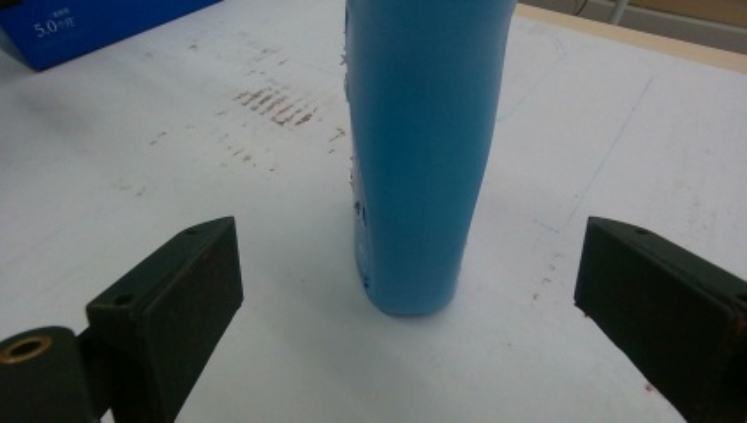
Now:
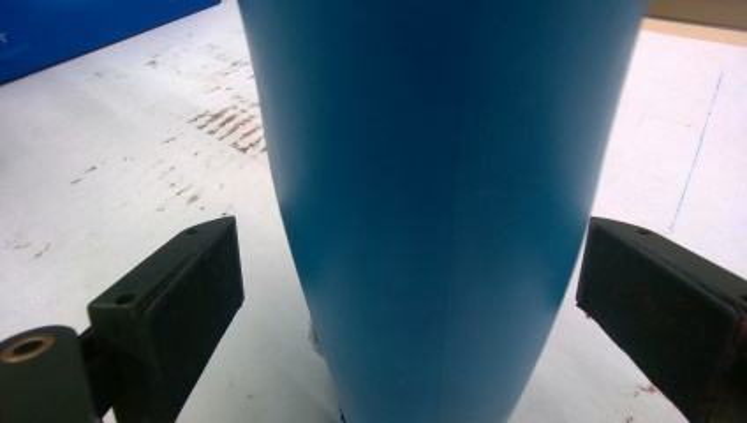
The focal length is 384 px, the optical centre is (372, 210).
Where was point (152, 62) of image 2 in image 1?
[193, 46]
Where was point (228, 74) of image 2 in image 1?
[260, 60]
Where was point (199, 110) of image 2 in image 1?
[241, 89]
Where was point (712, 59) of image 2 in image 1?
[646, 65]
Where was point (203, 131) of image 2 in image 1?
[247, 107]
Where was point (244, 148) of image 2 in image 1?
[281, 122]
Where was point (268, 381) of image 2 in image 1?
[314, 272]
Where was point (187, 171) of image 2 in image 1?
[239, 138]
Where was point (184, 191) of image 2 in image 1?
[239, 152]
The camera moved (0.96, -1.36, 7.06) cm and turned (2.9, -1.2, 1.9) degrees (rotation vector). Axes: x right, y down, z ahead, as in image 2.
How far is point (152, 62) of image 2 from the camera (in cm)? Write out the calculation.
Match in image 1: (193, 46)
Lens distortion: small
With the camera's turn undone = (193, 46) rotated by (-2.9, 1.2, -1.9) degrees = (201, 76)
Disparity in x = 201 - 152 = 49 px
Pixels from centre = 201 - 372 = -171 px
Depth = (focal length × move right - pixels from centre × move ahead) / disparity = (384 × 0.96 - (-171) × 7.06) / 49 = (368.64 - (-1207.26)) / 49 = 1575.9 / 49 = 32.2 cm
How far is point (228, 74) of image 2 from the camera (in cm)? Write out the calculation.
Match in image 1: (260, 60)
Lens distortion: small
With the camera's turn undone = (260, 60) rotated by (-2.9, 1.2, -1.9) degrees = (266, 86)
Disparity in x = 266 - 228 = 38 px
Pixels from centre = 266 - 372 = -106 px
Depth = (focal length × move right - pixels from centre × move ahead) / disparity = (384 × 0.96 - (-106) × 7.06) / 38 = (368.64 - (-748.36)) / 38 = 1117 / 38 = 29.4 cm
